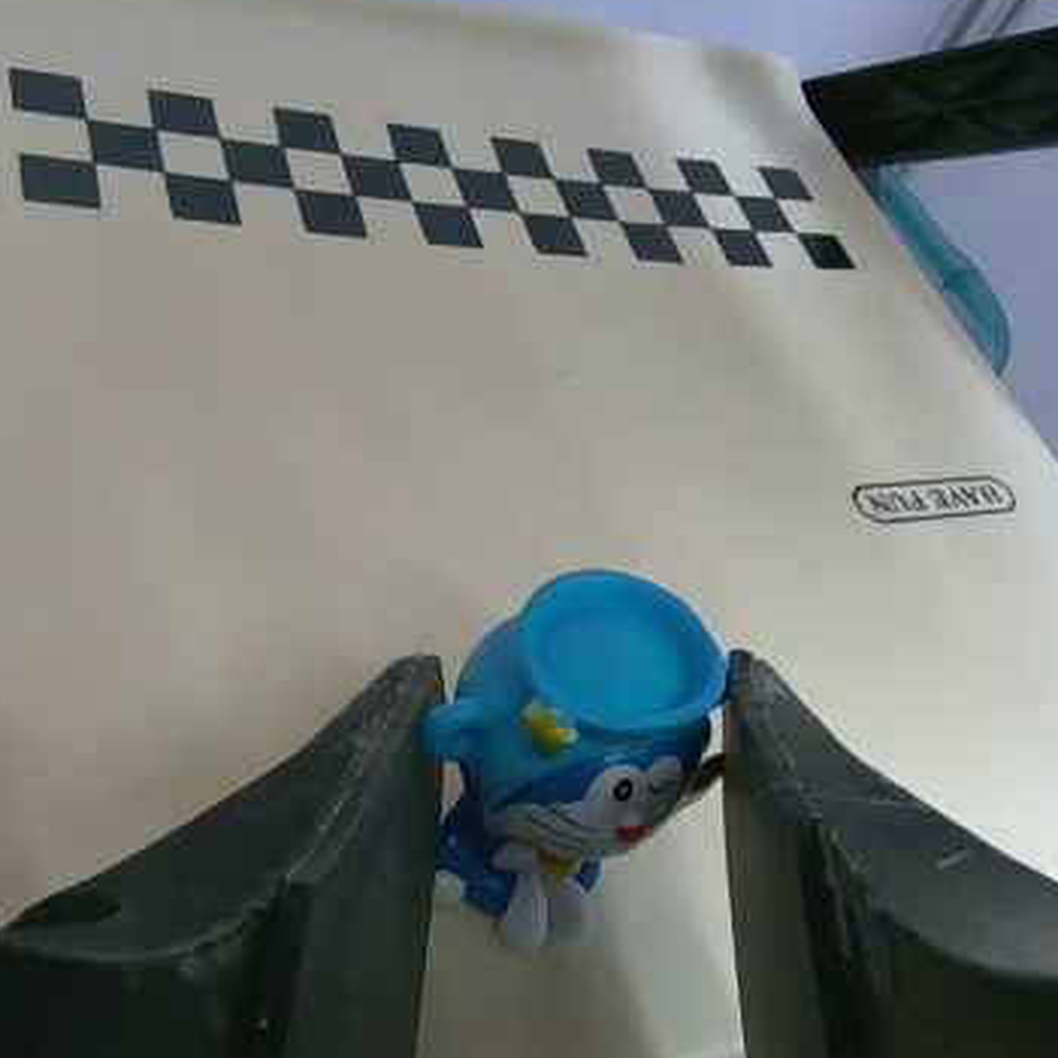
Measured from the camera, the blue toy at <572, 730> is 5 in away.
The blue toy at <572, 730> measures 1 in across.
